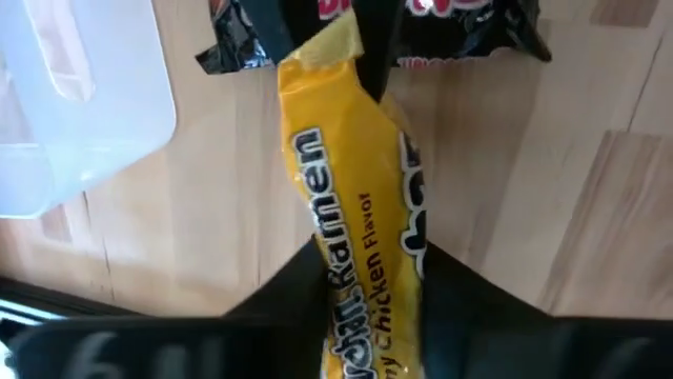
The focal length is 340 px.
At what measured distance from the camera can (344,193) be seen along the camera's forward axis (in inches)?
2.87

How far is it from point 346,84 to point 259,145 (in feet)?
0.407

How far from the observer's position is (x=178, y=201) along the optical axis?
0.210m

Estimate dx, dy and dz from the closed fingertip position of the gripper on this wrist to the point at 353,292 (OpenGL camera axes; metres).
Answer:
(-0.007, -0.004, 0.030)

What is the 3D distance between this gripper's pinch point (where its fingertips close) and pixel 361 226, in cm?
3.6

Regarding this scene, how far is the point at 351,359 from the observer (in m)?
0.085

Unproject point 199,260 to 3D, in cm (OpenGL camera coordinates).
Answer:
(-9.2, -4.5, -22.4)

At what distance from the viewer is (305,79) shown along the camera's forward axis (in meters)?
0.069

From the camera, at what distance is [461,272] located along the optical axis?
0.079 m

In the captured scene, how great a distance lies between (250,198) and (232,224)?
0.023m

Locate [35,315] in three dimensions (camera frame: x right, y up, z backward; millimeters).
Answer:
(-233, -94, -259)

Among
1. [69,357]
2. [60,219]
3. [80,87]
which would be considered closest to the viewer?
[69,357]

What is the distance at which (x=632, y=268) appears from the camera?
16.4 cm

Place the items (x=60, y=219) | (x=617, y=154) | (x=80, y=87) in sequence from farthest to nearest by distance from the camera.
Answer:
(x=60, y=219) → (x=80, y=87) → (x=617, y=154)

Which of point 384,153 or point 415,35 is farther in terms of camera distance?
point 415,35

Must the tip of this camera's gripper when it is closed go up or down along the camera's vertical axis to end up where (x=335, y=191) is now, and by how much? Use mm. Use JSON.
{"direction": "up", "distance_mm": 19}

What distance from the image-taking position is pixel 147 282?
0.243m

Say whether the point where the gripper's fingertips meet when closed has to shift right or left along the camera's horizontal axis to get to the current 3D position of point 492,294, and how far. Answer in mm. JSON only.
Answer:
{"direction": "right", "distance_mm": 21}

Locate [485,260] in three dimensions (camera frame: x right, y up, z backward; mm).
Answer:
(77, -36, -179)

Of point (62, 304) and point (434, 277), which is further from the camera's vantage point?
point (62, 304)

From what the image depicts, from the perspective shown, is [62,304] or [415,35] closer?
[415,35]

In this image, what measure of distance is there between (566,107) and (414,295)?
0.387 feet

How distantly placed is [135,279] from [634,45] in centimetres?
31.1

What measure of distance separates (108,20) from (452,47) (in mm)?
174

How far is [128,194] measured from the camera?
8.56 inches

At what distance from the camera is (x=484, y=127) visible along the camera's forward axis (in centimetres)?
15.6

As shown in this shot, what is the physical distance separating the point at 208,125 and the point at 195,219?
0.062 m
